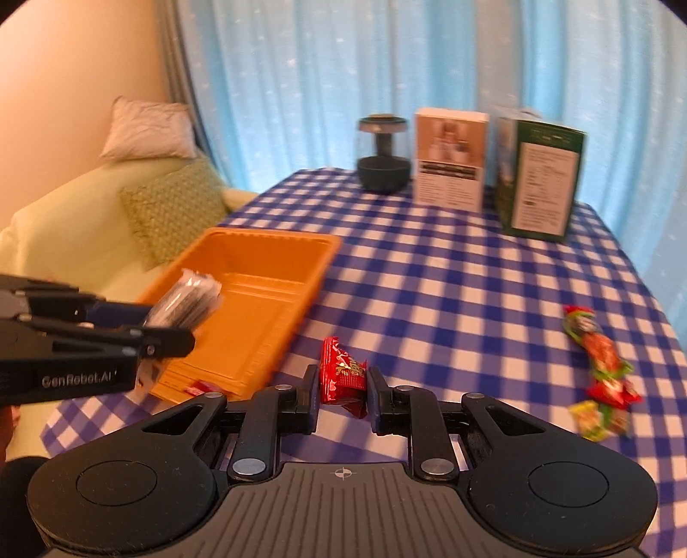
Measured from the camera, the surface at column 479, row 360 is thirty-two centimetres away.
Measured from the camera, the surface at column 529, row 322 is thirty-five centimetres away.
Measured from the camera, the surface at column 351, row 134 is ninety-seven centimetres away.
Measured from the camera, the surface at column 396, row 427 is nine centimetres away.
Measured from the camera, the surface at column 209, row 213 is one hundred twenty-four centimetres away.
Measured from the camera, the surface at column 536, row 354 is thirty-one centimetres away.
The distance from the camera to the surface at column 437, row 205 comes out to sixty-one centimetres.
The straight-line distance between the surface at column 396, row 427 and the surface at column 351, row 134 is one hundred five centimetres.
